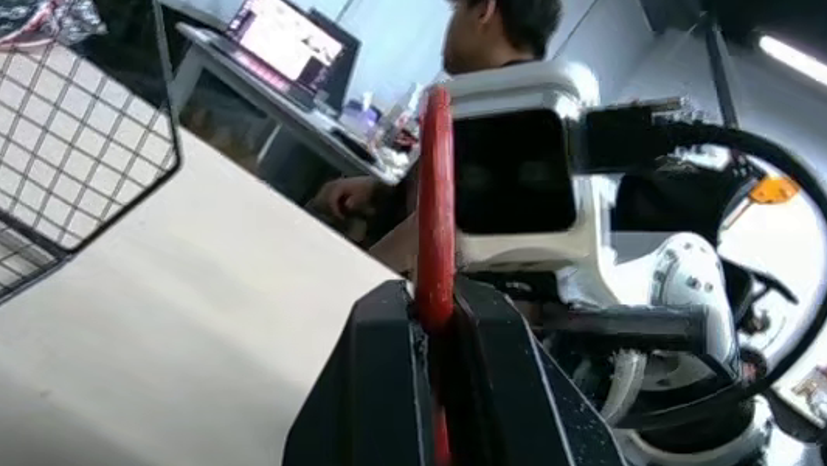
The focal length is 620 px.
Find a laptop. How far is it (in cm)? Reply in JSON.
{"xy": [273, 41], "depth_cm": 156.7}
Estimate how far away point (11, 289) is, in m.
0.254
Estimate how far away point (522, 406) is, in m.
0.065
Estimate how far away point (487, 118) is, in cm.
16.9
